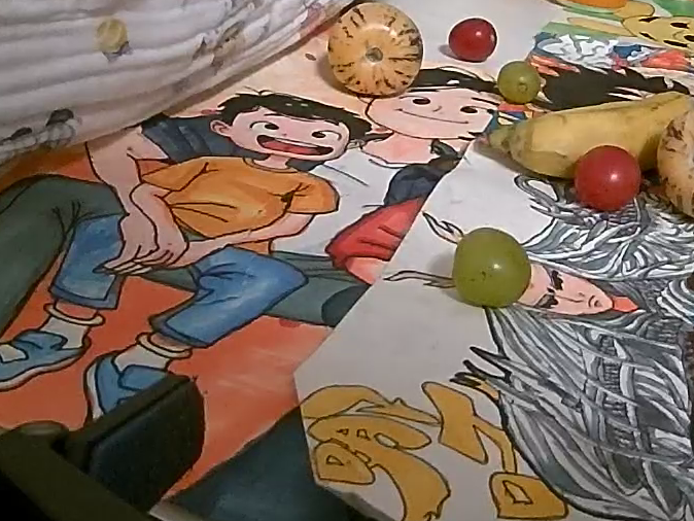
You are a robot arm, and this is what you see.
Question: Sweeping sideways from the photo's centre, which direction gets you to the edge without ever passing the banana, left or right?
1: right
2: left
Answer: 2

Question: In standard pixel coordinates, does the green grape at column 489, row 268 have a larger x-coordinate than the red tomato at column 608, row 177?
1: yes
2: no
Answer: 2

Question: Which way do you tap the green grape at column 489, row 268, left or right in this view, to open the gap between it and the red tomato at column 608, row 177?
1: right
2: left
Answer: 2

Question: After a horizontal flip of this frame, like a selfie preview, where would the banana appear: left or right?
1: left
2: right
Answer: 1

